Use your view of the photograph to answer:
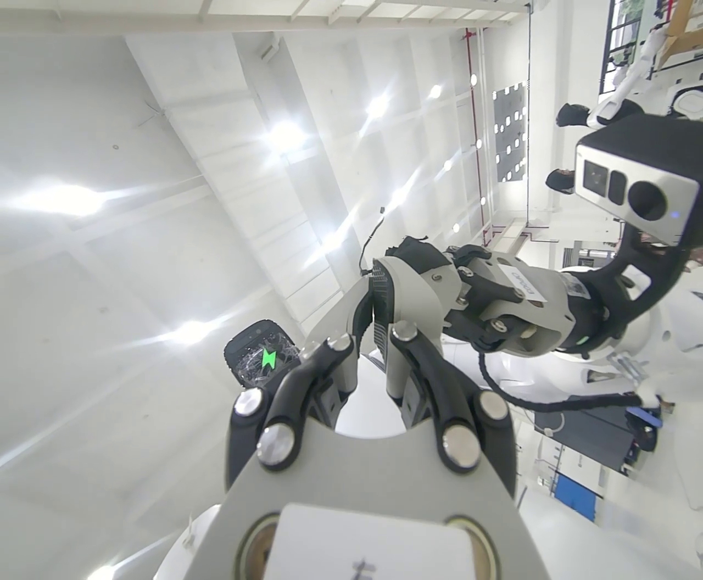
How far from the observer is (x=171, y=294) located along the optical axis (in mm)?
2353

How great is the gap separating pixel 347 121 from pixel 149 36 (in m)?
2.018

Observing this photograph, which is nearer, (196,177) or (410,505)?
(410,505)

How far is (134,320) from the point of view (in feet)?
7.285

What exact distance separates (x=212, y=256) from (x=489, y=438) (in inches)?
119.33

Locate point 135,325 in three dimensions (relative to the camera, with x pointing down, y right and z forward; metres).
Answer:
(0.493, -2.156, 2.231)

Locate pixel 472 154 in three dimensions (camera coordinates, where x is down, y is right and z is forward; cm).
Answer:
(-272.4, 232.1, 568.9)

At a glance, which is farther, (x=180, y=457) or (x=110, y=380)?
(x=180, y=457)

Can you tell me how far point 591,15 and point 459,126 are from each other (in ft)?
7.810

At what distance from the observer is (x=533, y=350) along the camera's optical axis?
178mm

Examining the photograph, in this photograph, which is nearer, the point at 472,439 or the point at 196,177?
the point at 472,439

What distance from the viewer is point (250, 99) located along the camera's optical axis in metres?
2.307

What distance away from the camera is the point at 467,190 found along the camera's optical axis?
5.885m

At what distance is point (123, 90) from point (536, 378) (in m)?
3.202

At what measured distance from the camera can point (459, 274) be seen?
6.51 inches

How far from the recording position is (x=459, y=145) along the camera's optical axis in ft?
17.599

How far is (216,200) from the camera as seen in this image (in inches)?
98.03

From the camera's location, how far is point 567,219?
5.544 metres

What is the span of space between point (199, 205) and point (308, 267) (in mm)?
1319

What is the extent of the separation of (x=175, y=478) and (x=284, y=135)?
3874 mm

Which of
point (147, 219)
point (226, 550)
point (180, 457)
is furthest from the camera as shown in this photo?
point (180, 457)

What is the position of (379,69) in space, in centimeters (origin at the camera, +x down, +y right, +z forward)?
(-291.4, 10.4, 352.8)

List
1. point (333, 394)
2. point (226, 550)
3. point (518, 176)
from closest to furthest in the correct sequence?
1. point (226, 550)
2. point (333, 394)
3. point (518, 176)
